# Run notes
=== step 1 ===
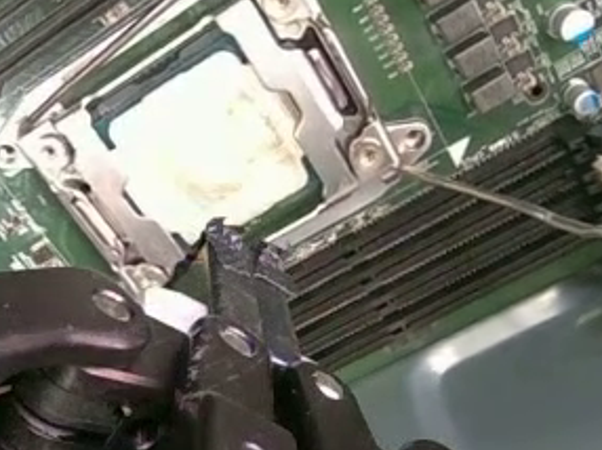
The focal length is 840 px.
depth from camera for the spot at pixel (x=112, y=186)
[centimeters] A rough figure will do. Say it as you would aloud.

Twenty-two centimetres.

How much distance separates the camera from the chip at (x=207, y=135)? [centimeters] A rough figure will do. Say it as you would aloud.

Twenty-two centimetres.

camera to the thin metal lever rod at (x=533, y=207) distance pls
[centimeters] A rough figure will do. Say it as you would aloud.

Twenty-four centimetres.

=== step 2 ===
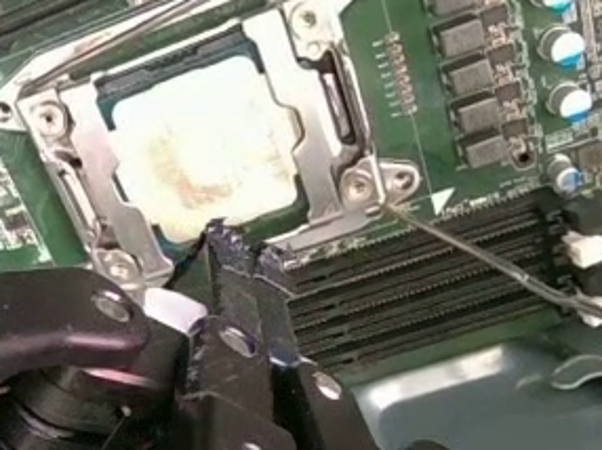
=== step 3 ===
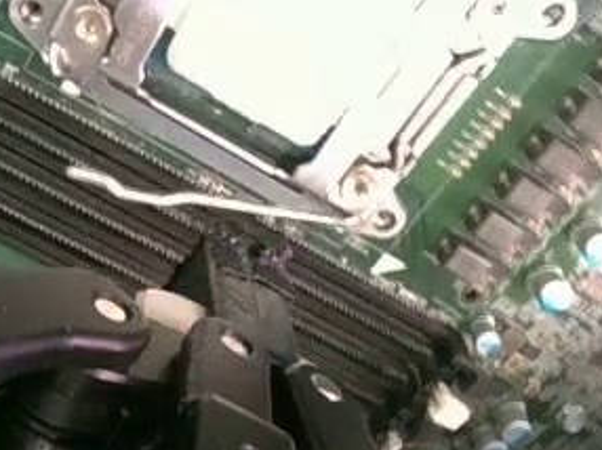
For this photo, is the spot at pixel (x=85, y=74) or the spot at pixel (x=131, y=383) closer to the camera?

The spot at pixel (x=131, y=383).

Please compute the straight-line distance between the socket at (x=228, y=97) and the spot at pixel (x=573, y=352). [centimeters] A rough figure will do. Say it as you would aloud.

Twelve centimetres.

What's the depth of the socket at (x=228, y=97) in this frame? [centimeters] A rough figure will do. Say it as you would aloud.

Eighteen centimetres.

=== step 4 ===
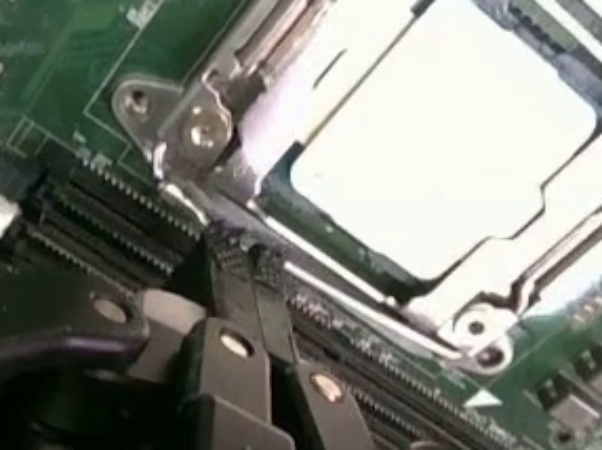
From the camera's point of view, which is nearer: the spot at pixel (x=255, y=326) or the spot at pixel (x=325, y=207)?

The spot at pixel (x=255, y=326).

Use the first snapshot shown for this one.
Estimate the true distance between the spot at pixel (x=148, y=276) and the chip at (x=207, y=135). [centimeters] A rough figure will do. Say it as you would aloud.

Five centimetres.

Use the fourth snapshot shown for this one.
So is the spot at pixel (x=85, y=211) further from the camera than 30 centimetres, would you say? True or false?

False.

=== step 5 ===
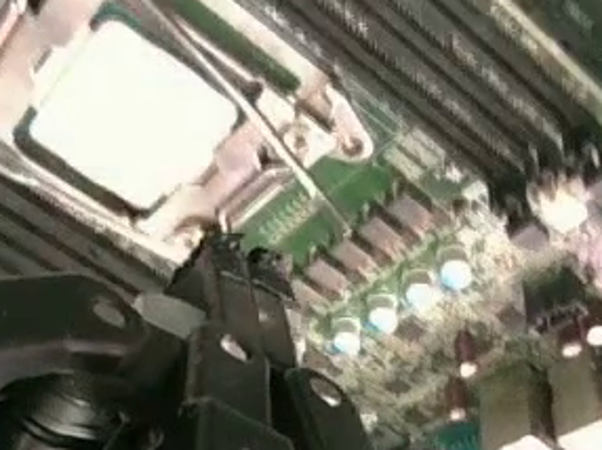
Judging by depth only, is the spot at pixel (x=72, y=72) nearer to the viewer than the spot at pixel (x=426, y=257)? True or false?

True.

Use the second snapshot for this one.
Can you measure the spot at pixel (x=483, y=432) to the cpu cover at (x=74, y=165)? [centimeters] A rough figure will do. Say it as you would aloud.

Fourteen centimetres.

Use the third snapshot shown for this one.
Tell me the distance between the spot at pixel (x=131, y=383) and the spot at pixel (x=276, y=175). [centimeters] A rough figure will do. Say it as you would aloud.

Ten centimetres.

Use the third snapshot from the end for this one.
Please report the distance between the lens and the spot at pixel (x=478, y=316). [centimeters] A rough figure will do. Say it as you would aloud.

Twenty-two centimetres.

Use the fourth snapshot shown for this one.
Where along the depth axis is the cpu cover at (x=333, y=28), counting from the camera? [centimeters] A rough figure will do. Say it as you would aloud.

Fifteen centimetres.

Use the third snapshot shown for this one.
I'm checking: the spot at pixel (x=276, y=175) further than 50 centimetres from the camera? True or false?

False.

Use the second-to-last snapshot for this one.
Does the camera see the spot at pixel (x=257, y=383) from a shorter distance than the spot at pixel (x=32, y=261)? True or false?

True.

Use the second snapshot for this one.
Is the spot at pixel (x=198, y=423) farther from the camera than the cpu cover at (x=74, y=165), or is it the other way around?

The cpu cover at (x=74, y=165).

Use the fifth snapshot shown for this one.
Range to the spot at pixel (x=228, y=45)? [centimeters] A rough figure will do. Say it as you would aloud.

Twenty centimetres.

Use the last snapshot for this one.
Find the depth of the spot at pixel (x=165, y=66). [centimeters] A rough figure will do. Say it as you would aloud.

Nineteen centimetres.

